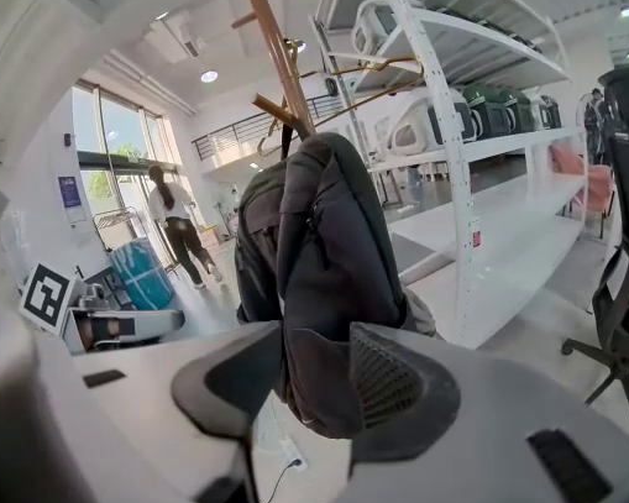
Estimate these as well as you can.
Depth difference? the surface at (173, 135) vs. the surface at (399, 229).
[A] 599.6 centimeters
[B] 123.8 centimeters
[C] 209.4 centimeters
[D] 354.4 centimeters
Answer: D
nearer the camera? the surface at (349, 156) or the surface at (475, 131)
[A] the surface at (475, 131)
[B] the surface at (349, 156)
Answer: B
Depth to the surface at (375, 202), please.
[A] 66.4 centimeters
[B] 18.0 centimeters
[C] 27.8 centimeters
[D] 43.0 centimeters
Answer: B
How far is the surface at (230, 98) from where the picture was taken?
[A] 452.4 centimeters
[B] 865.9 centimeters
Answer: A
Tell me the distance from the viewpoint to the surface at (214, 163).
[A] 1113.9 centimeters
[B] 2320.2 centimeters
[C] 4833.2 centimeters
[D] 534.7 centimeters
Answer: D
Not the pixel distance, the real one: how far is the surface at (214, 163) from the surface at (475, 131)?
[A] 1397.5 centimeters
[B] 671.5 centimeters
Answer: B
